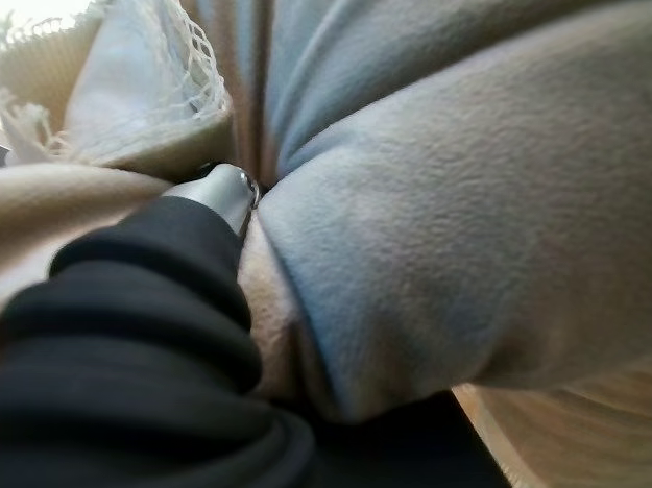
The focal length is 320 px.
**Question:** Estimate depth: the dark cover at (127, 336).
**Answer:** 49 millimetres

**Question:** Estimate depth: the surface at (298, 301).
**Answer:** 69 millimetres

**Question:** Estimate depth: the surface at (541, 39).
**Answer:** 60 millimetres

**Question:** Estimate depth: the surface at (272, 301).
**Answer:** 68 millimetres

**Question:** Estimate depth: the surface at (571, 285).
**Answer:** 64 millimetres

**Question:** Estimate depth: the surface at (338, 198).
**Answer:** 69 millimetres

